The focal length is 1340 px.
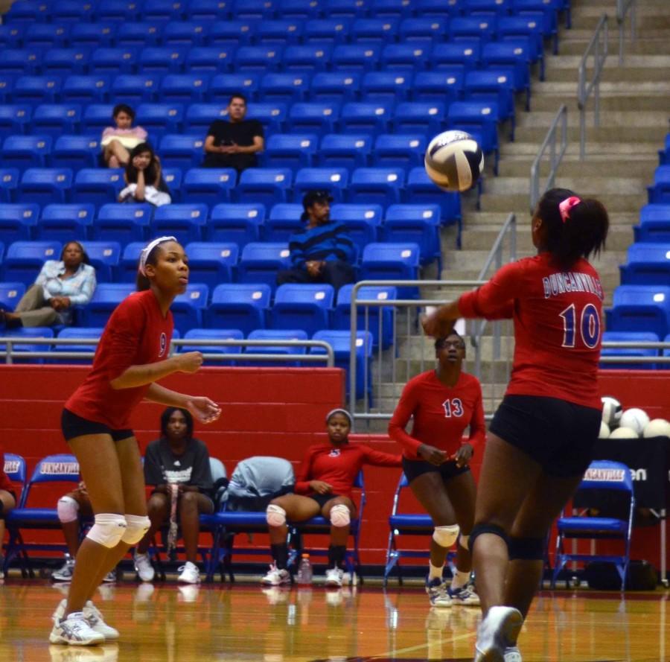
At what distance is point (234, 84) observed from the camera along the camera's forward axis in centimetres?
1755

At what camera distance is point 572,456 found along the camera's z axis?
530cm

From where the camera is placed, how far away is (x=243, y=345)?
11875 mm

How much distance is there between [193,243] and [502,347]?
11.5 ft

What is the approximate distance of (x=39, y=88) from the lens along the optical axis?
1820cm

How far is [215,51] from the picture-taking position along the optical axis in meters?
18.4

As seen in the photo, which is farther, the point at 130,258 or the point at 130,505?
the point at 130,258

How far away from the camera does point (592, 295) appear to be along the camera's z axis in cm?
541

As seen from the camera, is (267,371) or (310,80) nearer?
(267,371)

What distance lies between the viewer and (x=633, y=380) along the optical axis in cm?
1118

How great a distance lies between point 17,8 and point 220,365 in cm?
1083

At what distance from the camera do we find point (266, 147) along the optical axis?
15.9 meters

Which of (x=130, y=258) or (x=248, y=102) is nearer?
(x=130, y=258)

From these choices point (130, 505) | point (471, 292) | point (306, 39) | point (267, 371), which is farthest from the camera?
point (306, 39)

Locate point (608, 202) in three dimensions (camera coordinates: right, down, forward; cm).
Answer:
(300, -141, 1475)

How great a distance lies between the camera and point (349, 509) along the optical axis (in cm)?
1078

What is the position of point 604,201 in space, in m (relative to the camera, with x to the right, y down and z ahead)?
(2.96, -1.42, 14.77)

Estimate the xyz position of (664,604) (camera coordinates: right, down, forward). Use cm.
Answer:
(232, 192, 945)

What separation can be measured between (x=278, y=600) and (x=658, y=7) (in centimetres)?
1204

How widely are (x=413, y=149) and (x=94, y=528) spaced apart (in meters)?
9.31

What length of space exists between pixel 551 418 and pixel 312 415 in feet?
21.8

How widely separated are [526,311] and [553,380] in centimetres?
30

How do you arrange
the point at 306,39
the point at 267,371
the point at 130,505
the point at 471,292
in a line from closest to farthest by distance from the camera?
the point at 471,292, the point at 130,505, the point at 267,371, the point at 306,39
